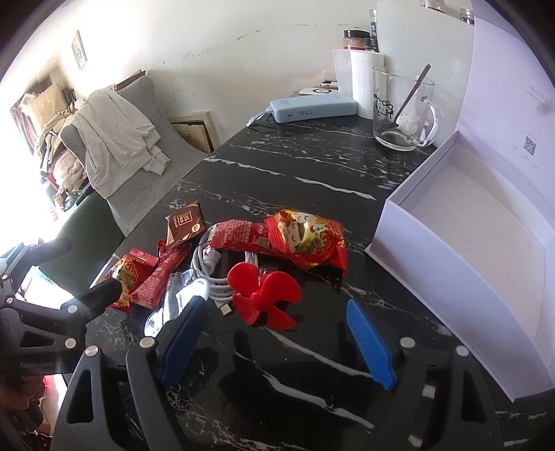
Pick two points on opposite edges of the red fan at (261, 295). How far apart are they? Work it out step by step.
True size ≈ 3.9 cm
Edges: (237, 291), (298, 301)
Size in pixels = √((298 - 237)² + (301 - 291)²) = 62 px
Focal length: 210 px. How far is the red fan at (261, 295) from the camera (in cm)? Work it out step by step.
Distance = focal length · true size / size in pixels = 210 · 3.9 / 62 = 13.2 cm
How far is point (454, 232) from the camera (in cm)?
15.5
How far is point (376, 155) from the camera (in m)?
0.243
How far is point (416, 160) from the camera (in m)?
0.230
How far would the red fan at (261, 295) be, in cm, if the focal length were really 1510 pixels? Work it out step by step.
Distance = focal length · true size / size in pixels = 1510 · 3.9 / 62 = 95.0 cm
